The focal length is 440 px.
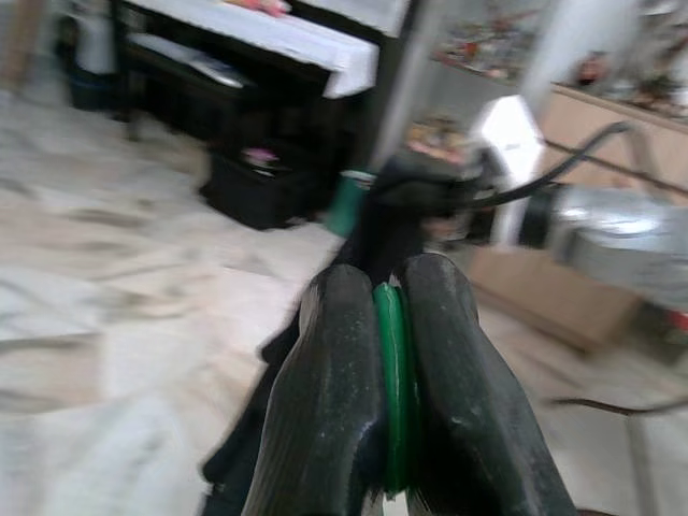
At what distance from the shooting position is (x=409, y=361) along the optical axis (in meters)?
0.07

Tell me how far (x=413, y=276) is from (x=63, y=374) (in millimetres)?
1118

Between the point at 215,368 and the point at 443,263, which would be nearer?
the point at 443,263

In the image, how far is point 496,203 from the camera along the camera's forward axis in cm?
30.5

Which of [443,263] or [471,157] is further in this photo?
[471,157]

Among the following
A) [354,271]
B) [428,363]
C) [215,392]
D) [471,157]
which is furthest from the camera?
[215,392]

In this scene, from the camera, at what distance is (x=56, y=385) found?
37.04 inches

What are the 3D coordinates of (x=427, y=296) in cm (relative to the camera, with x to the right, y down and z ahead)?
(1.4, 0.6, 7.4)

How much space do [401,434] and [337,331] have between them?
0.060 ft

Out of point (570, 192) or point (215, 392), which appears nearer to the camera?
point (570, 192)

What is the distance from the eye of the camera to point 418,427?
63mm

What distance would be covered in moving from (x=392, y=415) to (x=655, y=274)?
323 mm

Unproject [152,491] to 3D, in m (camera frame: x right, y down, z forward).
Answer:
(-0.385, 0.457, 0.857)

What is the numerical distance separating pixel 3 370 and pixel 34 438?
177 mm

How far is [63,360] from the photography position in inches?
38.73

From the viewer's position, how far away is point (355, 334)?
0.07 m

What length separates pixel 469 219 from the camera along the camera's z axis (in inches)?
13.00

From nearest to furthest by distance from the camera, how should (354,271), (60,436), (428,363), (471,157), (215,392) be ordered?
(428,363), (354,271), (471,157), (60,436), (215,392)

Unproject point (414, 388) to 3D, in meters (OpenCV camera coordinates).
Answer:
(0.010, 0.020, 0.067)

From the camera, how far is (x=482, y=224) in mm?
328

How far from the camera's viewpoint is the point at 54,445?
86.7cm

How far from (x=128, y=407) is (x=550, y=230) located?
3.127 feet

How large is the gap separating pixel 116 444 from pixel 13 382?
26.5cm
